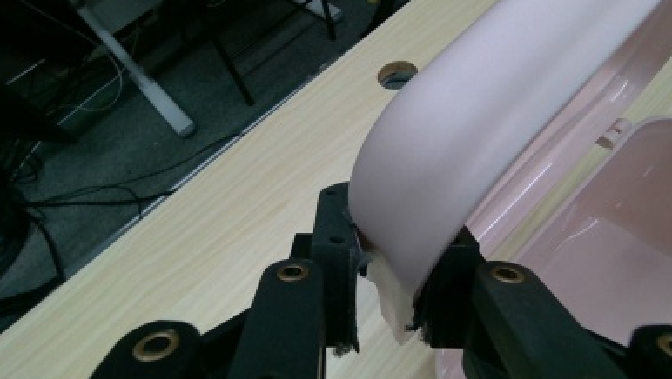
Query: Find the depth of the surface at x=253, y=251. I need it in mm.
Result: Relative to the camera, the surface at x=253, y=251 sits at a depth of 381mm.
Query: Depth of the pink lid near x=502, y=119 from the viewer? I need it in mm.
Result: The image puts the pink lid near x=502, y=119 at a depth of 66mm.
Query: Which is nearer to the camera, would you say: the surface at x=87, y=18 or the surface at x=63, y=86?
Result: In the comparison between the surface at x=87, y=18 and the surface at x=63, y=86, the closer to the camera is the surface at x=87, y=18.
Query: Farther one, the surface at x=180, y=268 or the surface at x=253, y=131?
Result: Between the surface at x=180, y=268 and the surface at x=253, y=131, the one lying at greater depth is the surface at x=253, y=131.
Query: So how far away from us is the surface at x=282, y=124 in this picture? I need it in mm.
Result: The distance from the camera to the surface at x=282, y=124 is 461mm.
